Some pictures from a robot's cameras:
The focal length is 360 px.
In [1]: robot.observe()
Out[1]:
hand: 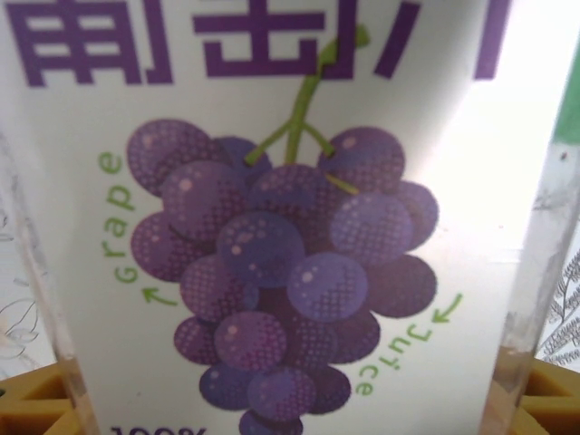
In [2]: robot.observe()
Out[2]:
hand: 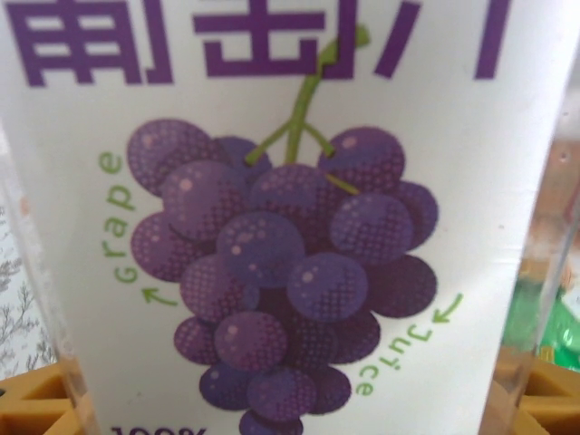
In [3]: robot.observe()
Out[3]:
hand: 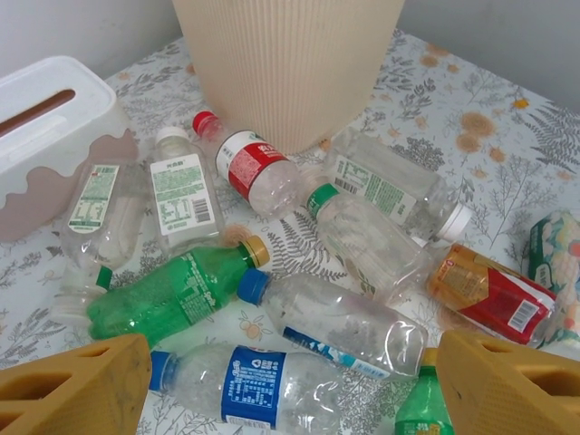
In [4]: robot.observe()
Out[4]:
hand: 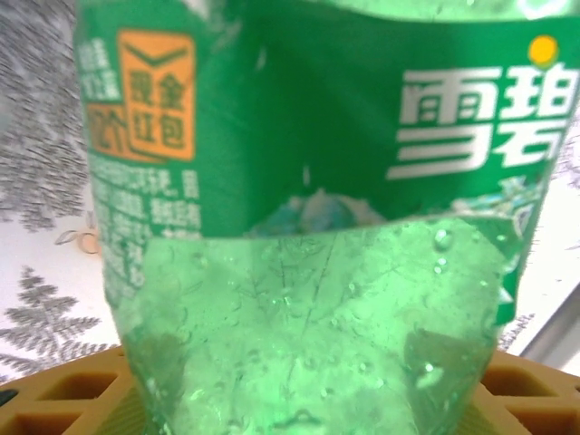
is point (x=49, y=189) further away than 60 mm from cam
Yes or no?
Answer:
Yes
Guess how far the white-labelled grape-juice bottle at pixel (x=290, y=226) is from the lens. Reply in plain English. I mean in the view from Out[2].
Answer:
It's 51 mm away.
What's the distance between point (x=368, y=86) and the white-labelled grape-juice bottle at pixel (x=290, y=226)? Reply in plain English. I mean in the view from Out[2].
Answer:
About 21 mm.
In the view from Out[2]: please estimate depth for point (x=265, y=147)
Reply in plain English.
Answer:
Maybe 48 mm.
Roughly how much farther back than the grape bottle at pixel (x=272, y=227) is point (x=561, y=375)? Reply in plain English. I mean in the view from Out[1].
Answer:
21 mm farther.
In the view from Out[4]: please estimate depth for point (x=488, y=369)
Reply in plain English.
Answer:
About 70 mm from the camera.
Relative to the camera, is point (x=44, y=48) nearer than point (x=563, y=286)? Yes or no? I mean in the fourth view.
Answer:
Yes
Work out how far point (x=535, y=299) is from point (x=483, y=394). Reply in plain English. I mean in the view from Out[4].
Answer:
I get 95 mm.
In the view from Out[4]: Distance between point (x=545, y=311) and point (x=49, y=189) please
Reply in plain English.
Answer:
About 187 mm apart.
